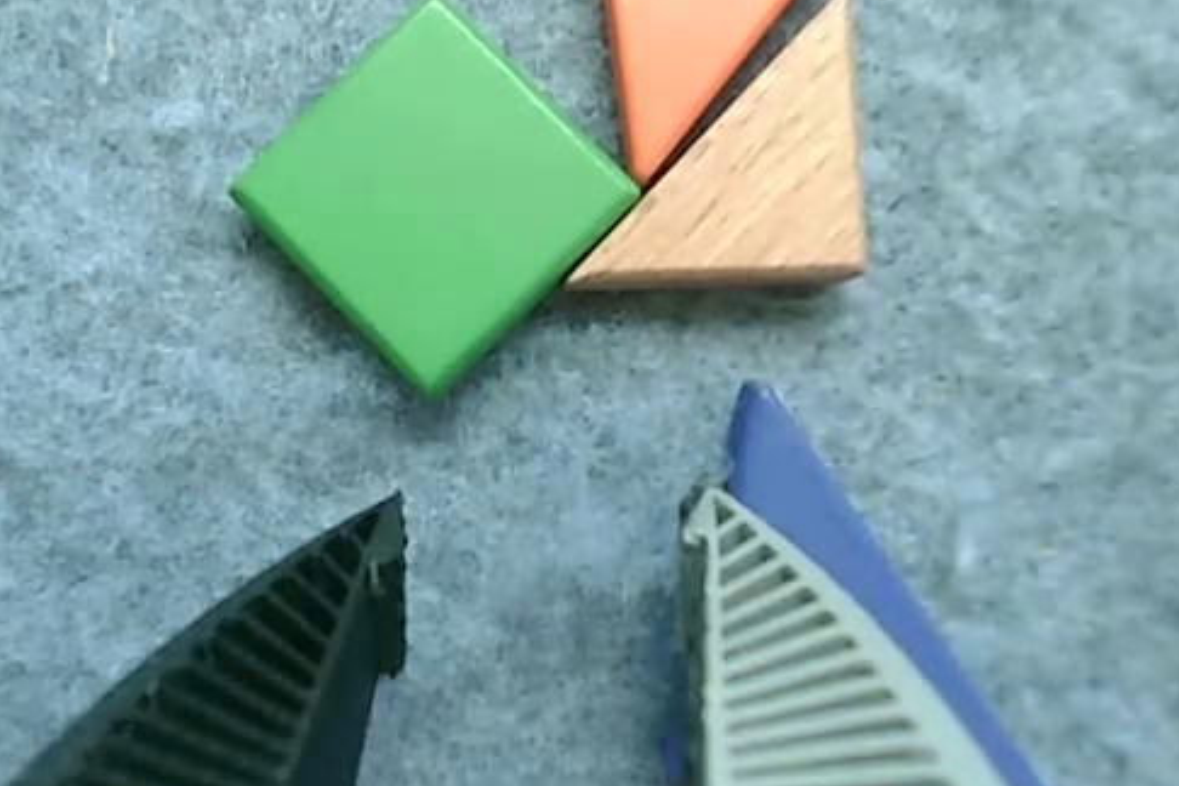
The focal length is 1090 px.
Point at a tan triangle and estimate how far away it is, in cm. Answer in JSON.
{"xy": [760, 204], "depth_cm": 12.7}
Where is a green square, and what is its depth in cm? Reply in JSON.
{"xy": [433, 192], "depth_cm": 12.8}
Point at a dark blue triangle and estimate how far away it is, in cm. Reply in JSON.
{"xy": [782, 479], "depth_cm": 12.4}
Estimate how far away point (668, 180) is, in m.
0.128
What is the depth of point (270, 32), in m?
0.140
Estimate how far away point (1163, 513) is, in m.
0.131
